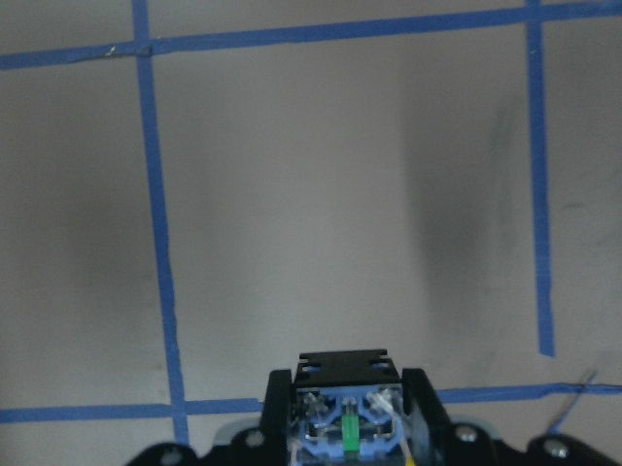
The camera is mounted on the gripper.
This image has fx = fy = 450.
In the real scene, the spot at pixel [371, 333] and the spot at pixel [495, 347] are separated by 7.9 cm, point to point.
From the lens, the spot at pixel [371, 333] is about 29.2 cm away.
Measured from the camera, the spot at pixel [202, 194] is 28.9 cm away.
